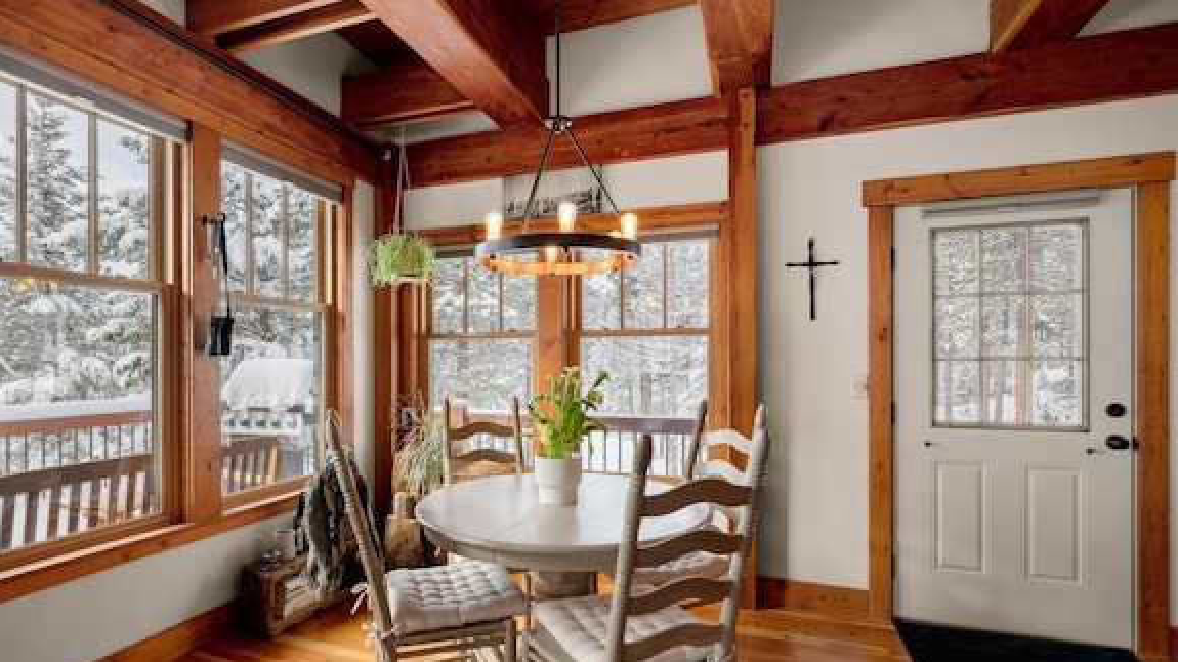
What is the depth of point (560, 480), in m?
2.316
